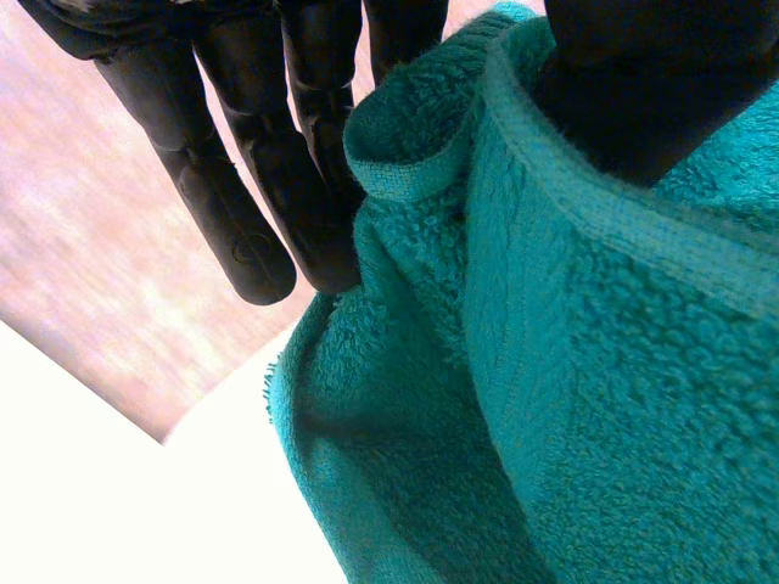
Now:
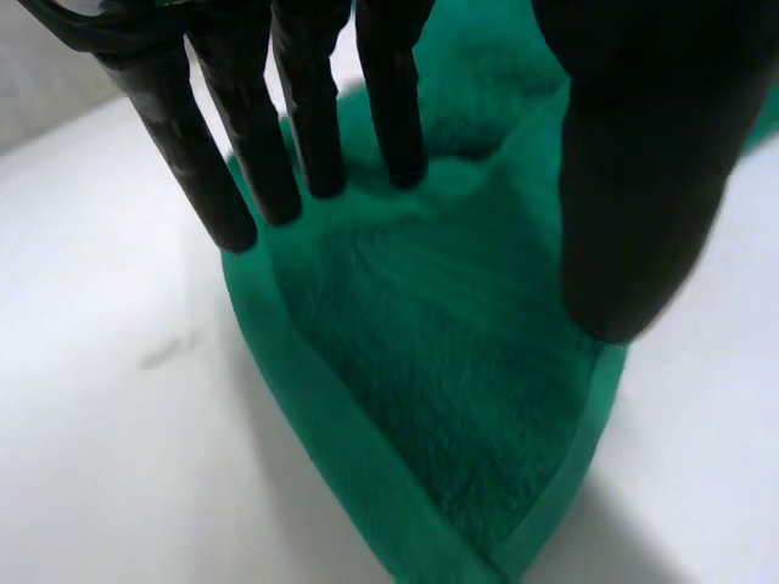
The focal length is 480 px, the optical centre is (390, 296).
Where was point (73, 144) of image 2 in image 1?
[256, 407]
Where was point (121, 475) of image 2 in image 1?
out of view
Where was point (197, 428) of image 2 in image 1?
out of view
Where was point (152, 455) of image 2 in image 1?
out of view
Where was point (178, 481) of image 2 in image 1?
out of view
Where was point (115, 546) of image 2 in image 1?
out of view
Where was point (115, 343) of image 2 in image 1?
out of view
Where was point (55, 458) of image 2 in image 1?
out of view
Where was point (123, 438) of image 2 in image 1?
out of view
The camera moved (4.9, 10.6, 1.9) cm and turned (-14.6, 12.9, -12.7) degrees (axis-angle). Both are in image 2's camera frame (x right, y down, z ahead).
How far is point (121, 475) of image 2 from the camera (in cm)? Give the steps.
Same point in image 1: out of view, so can't triangulate
Depth ≈ 16.5 cm
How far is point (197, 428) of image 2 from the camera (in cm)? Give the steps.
Same point in image 1: out of view, so can't triangulate
Depth ≈ 17.0 cm
